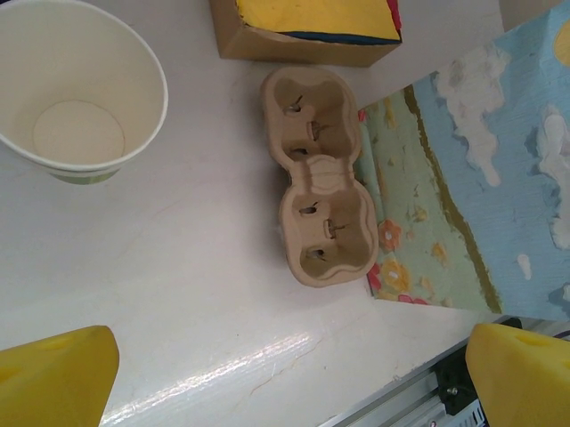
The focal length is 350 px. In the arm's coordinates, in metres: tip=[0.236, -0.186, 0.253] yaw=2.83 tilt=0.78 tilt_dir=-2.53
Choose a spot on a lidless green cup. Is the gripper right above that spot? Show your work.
Lidless green cup: at (82, 89)
Where the gripper would land: (150, 290)
Error right in the picture ≈ -0.059 m
Error up in the picture ≈ 0.148 m
Picture right, in the arm's axes = (cos(yaw), sin(yaw)) = (cos(2.83), sin(2.83)) = (-0.952, 0.307)
Picture up, in the arm's axes = (-sin(yaw), cos(yaw)) = (-0.307, -0.952)
Move = error right · picture right + error up · picture up = -0.059 · (-0.952, 0.307) + 0.148 · (-0.307, -0.952) = (0.011, -0.159) m
New position = tip + move = (0.236, -0.186) + (0.011, -0.159) = (0.247, -0.345) m
Distance to move = √(0.011² + (-0.159)²) = 0.159 m
Lined up (within 0.02 m)? 0.159 ≥ 0.02, so no
